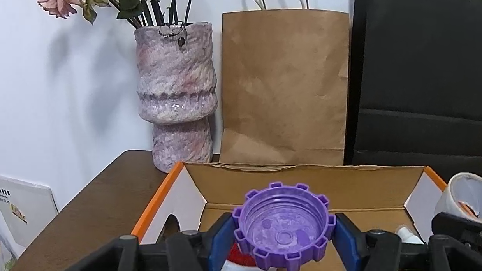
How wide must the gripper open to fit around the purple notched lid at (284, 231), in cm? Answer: 4.8 centimetres
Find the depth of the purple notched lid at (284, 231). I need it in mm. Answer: 148 millimetres
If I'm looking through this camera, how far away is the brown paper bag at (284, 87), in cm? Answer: 43.8 centimetres
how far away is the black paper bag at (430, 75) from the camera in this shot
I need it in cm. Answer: 37.9 centimetres
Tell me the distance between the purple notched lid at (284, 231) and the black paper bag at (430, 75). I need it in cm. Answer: 34.9 centimetres
